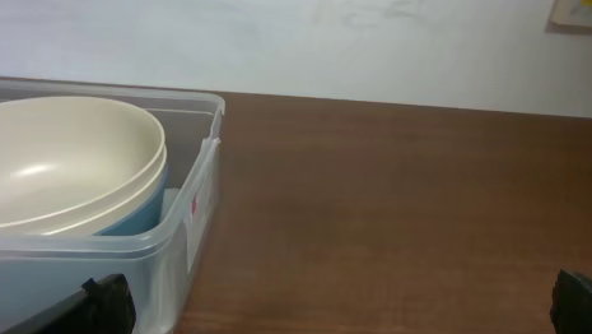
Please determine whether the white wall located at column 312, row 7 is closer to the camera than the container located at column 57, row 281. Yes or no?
No

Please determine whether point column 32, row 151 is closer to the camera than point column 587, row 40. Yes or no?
Yes

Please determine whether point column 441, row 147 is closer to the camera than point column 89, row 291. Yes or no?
No

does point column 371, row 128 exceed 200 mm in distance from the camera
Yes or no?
Yes

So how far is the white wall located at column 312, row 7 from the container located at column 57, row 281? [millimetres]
About 456 mm

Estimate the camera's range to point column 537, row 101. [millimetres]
About 613 mm

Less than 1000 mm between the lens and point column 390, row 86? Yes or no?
Yes

